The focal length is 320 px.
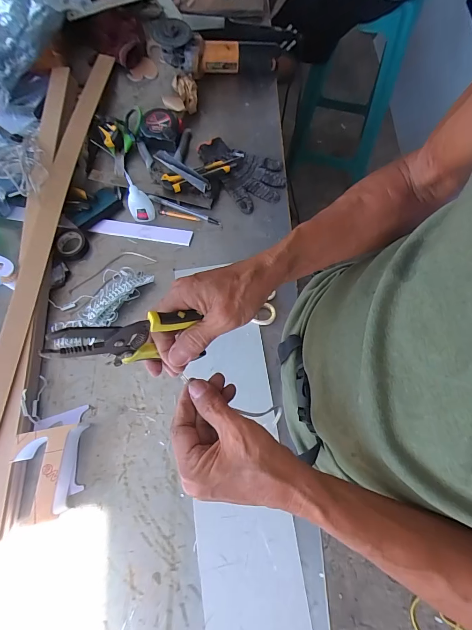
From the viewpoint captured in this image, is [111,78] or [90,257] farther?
[111,78]

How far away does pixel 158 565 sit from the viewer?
0.447m

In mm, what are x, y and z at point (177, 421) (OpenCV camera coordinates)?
(-51, 93, 280)

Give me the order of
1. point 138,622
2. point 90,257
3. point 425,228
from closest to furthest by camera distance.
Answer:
point 425,228, point 138,622, point 90,257

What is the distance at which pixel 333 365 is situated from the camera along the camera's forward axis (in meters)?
0.317

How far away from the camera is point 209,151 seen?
674 mm

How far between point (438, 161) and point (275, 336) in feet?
1.091

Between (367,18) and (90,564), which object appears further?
(367,18)

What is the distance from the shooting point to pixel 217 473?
251 mm

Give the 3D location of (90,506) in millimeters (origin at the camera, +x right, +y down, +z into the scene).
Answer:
(-215, 281, 474)

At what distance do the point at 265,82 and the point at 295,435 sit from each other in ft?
2.558

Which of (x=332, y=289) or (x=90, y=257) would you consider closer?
(x=332, y=289)

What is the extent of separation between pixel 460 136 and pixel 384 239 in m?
0.117

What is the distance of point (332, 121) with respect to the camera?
160.9cm

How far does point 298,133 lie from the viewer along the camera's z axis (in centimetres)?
154.7

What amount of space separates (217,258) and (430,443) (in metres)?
0.452

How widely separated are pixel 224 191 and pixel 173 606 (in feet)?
2.237

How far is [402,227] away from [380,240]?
0.030 meters

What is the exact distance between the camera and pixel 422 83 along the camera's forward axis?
1.418m

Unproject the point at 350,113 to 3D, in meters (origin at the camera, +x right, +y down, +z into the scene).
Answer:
(0.572, -1.004, 1.602)

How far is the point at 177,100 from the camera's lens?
0.672m

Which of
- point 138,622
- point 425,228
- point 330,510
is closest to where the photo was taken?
point 330,510

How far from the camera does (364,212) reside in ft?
1.124
